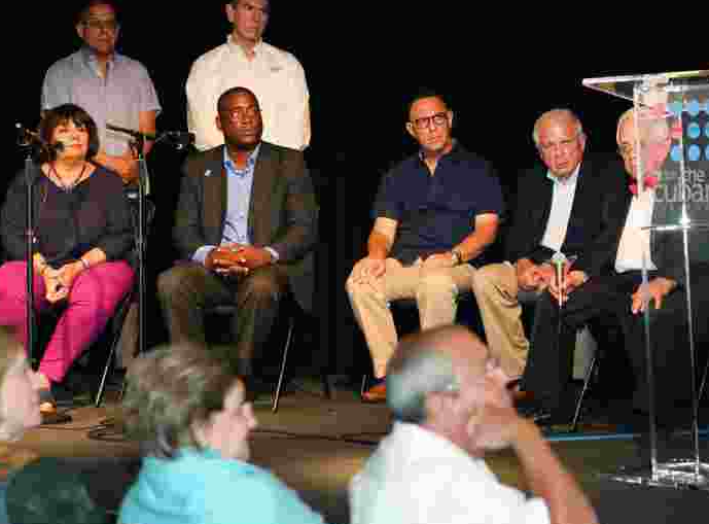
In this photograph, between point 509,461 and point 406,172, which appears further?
point 406,172

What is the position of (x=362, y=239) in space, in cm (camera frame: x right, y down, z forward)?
(4, -11, 693)

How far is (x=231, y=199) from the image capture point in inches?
243

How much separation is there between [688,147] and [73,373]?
3957 millimetres

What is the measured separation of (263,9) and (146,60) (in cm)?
157

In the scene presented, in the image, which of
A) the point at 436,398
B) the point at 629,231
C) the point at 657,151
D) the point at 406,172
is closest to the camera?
the point at 436,398

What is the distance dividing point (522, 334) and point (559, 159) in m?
0.71

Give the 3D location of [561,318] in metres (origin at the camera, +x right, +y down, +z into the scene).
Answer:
(0.77, 0.21, 5.26)

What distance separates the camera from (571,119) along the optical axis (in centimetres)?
569

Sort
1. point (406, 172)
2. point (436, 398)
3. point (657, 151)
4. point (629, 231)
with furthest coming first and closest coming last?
point (406, 172) > point (629, 231) > point (657, 151) > point (436, 398)

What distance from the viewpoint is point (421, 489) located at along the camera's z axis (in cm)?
209

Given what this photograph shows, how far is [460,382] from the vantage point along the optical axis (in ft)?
7.09

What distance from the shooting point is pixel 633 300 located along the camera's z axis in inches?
196

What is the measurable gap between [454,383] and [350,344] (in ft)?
14.9

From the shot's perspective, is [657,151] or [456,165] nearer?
[657,151]

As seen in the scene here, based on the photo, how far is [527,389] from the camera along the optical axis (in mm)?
5327

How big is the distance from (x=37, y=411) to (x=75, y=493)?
0.28 meters

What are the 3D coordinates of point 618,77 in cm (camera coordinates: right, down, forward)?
(70, -49, 376)

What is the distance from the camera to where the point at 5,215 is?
610cm

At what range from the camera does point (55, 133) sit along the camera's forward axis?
19.9 ft

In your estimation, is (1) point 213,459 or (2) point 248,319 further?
(2) point 248,319

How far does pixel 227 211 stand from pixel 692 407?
285 centimetres

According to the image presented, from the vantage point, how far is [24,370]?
8.27 ft
